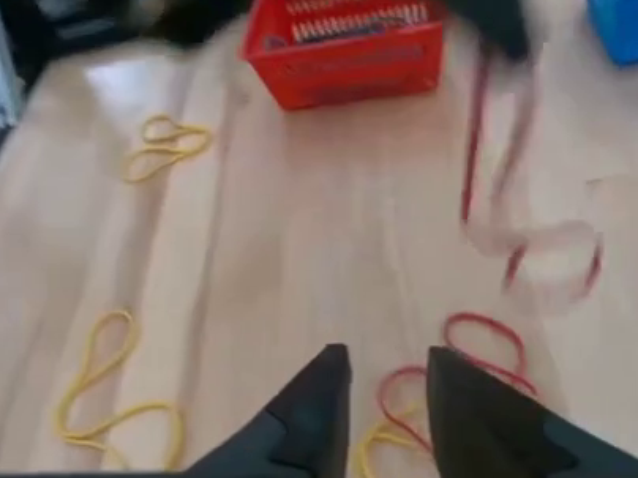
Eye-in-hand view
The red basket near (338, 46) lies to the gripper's left.
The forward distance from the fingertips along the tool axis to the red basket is 11 inches.
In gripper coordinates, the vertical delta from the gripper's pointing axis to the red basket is 3 inches up.
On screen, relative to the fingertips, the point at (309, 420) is lower.
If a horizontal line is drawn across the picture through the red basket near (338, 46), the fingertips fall below it.
